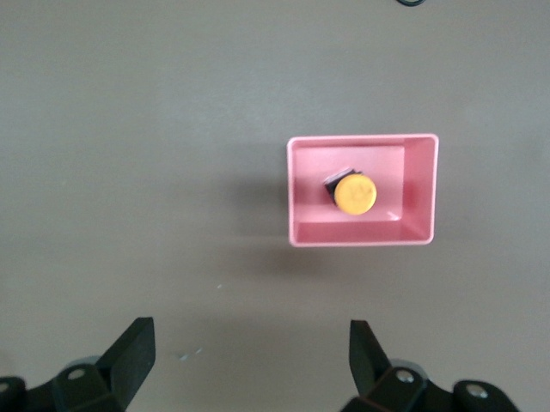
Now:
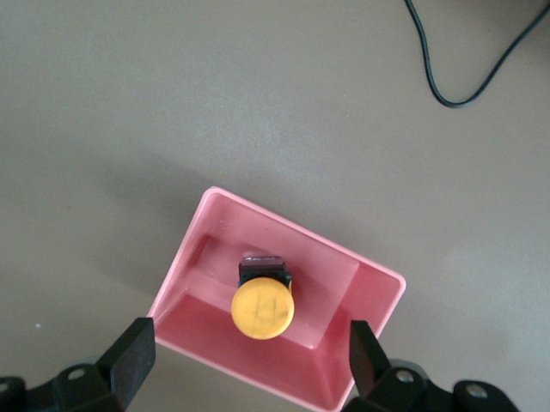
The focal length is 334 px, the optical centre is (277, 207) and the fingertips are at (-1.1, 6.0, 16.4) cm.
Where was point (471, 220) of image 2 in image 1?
[470, 76]
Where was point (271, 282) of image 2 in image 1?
[352, 176]
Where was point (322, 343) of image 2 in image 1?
[404, 211]
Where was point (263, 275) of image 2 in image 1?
[345, 176]
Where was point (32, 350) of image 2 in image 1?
[224, 302]
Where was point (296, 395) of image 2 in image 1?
[401, 240]
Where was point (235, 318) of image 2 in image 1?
[342, 207]
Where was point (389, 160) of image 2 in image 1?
[391, 66]
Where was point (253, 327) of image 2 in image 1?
[356, 207]
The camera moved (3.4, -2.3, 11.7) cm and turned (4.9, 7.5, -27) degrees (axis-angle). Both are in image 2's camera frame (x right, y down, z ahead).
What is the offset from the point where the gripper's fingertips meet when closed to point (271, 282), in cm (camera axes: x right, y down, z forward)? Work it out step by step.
In image 1: (352, 176)
Lens distortion: small
With the camera's turn undone = (352, 176) rotated by (-4.9, -7.5, 27) degrees = (308, 231)
Parallax in y = 231 - 282 = -51 px
Pixels from centre = 231 - 207 = 24 px
Depth = (focal length · move down - pixels from centre · move ahead) / parallax = (334 · (-2.3) - 24 · 11.7) / (-51) = (-768.2 - 280.8) / (-51) = -1049 / (-51) = 20.6 cm
Right of the camera = (x - centre x) · depth / focal length = (271 - 277) · 20.6 / 334 = -0.4 cm
Down from the camera = (y - centre y) · depth / focal length = (282 - 207) · 20.6 / 334 = 4.6 cm
Offset = (right, down, depth) - fingertips = (-0.4, 4.6, 20.6) - (-1.1, 6.0, 16.4) = (0.7, -1.4, 4.2) cm
Between the fingers? no
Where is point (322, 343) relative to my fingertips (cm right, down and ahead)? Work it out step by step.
In image 1: (404, 211)
Lens distortion: small
With the camera's turn undone = (404, 211) rotated by (-4.9, -7.5, 27) degrees = (337, 284)
Parallax in y = 284 - 343 = -59 px
Pixels from centre = 284 - 207 = 77 px
Depth = (focal length · move down - pixels from centre · move ahead) / parallax = (334 · (-2.3) - 77 · 11.7) / (-59) = (-768.2 - 900.9) / (-59) = -1669.1 / (-59) = 28.3 cm
Right of the camera ≈ 3.9 cm
Down from the camera ≈ 11.7 cm
Offset = (right, down, depth) - fingertips = (3.9, 11.7, 28.3) - (-1.1, 6.0, 16.4) = (5.0, 5.7, 11.9) cm
Between the fingers? no
